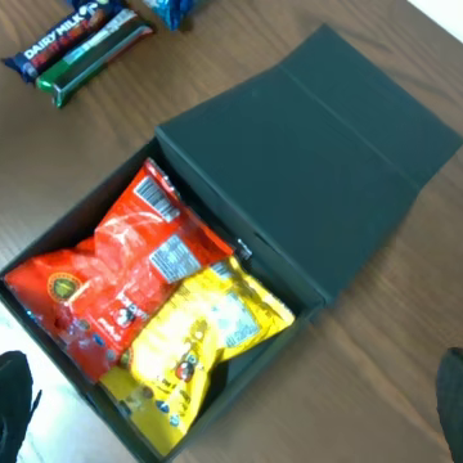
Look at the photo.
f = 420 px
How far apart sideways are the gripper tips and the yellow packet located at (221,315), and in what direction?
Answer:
0.6 centimeters to the left
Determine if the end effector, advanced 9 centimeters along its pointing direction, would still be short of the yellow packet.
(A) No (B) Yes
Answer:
(B)
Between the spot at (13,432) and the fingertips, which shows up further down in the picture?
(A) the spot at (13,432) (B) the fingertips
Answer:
(A)
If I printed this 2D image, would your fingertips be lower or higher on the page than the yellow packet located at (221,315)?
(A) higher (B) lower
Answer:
(B)
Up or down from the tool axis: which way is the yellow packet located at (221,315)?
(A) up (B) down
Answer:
(B)
